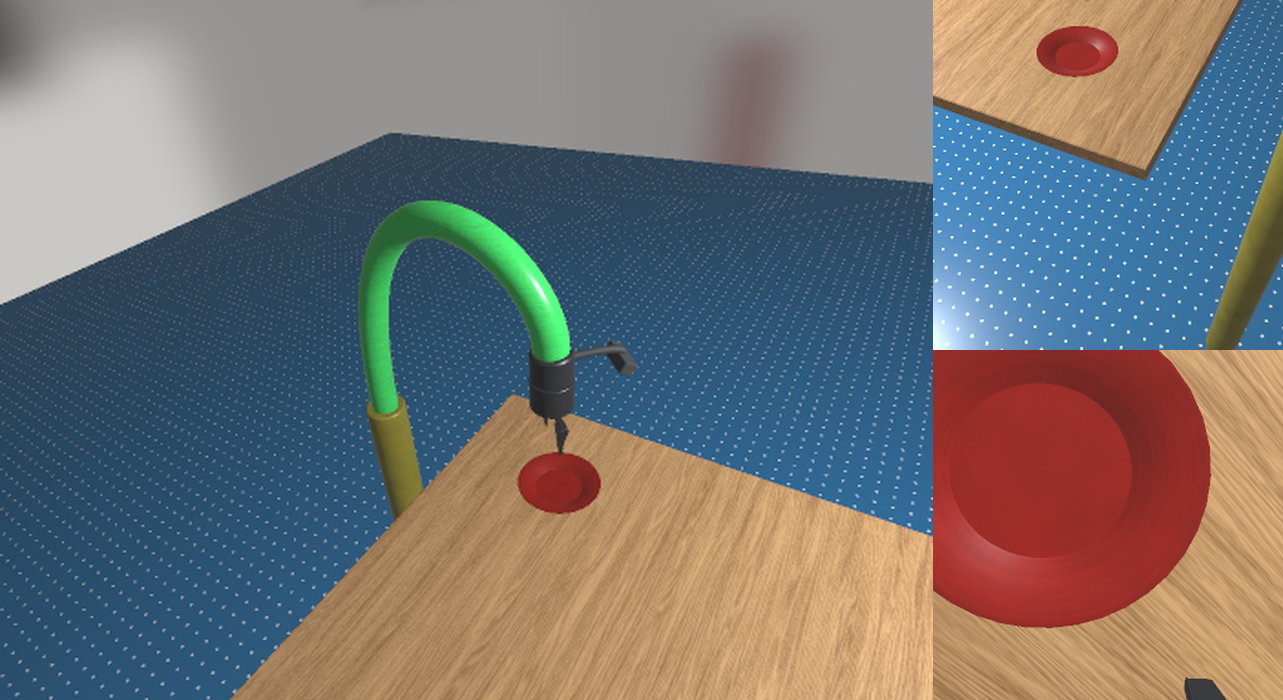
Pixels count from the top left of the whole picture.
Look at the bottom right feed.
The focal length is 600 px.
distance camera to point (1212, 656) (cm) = 33.6
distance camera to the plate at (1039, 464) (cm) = 27.8
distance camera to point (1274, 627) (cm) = 33.0
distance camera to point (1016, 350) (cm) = 25.0
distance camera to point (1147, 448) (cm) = 27.4
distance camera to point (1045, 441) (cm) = 27.4
